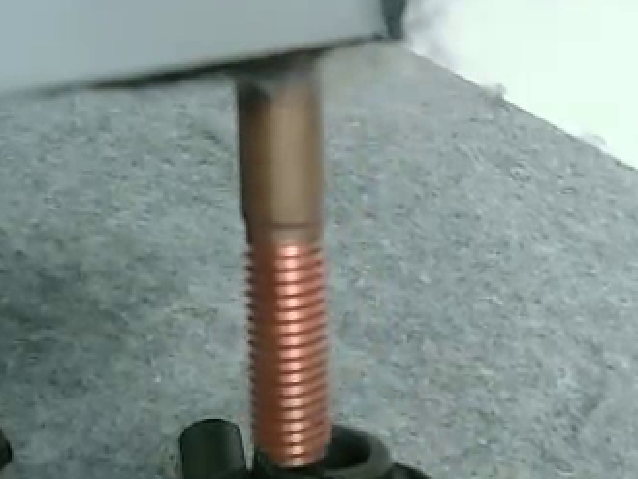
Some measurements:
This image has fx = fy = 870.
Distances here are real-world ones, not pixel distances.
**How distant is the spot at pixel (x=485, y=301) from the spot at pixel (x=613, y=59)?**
I'd say 7.3 inches.

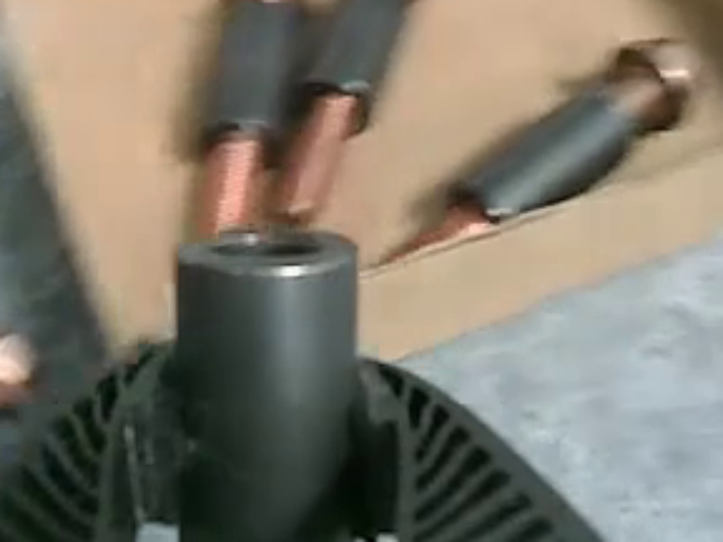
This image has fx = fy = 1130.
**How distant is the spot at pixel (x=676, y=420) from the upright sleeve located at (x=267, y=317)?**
I'd say 4.8 inches.

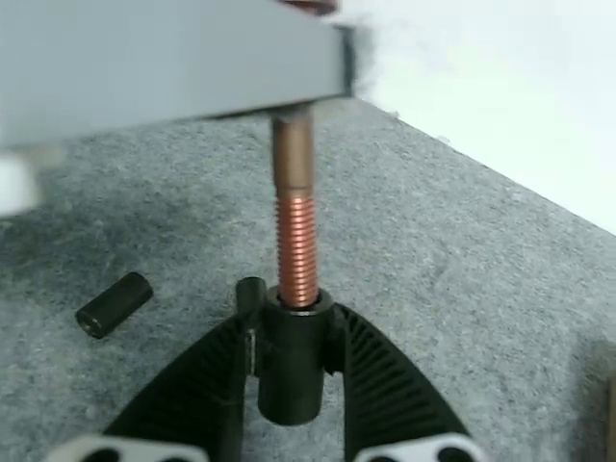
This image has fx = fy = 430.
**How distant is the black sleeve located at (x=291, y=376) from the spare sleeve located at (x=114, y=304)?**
I'd say 5.3 inches.

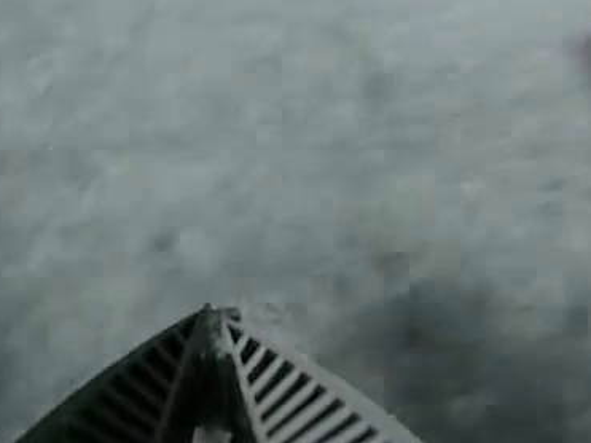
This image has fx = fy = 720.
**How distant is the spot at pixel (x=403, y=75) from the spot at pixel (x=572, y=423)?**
I'd say 6.0 inches.

